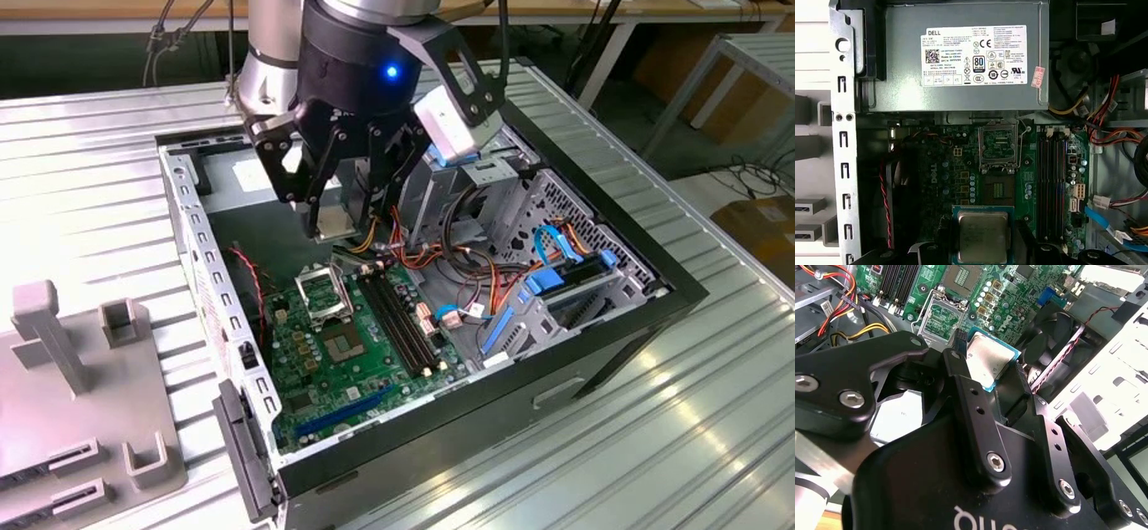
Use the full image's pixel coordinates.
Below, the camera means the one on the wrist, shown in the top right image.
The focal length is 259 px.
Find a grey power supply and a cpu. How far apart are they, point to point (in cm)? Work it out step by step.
Grey power supply: pixel (960, 58), depth ≈ 18.9 cm
Cpu: pixel (983, 235), depth ≈ 16.0 cm
Difference in the image plane ≈ 12.1 cm
Depth difference = 18.9 - 16.0 = 2.9 cm
Distance = √(difference in the image plane² + depth difference²) = √(12.1² + 2.9²) = 12.4 cm
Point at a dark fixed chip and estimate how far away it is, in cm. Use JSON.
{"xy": [998, 189], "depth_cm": 33.7}
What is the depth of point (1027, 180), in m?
0.338
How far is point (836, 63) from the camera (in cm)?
17.6
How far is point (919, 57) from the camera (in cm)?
18.9
